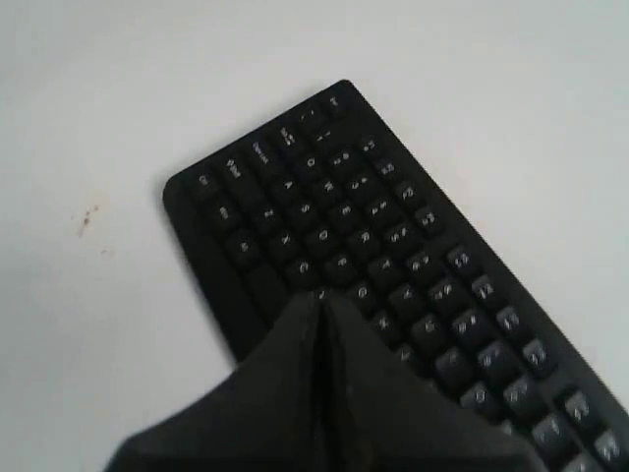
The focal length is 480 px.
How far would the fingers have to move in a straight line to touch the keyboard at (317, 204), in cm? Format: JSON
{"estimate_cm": 16.4}
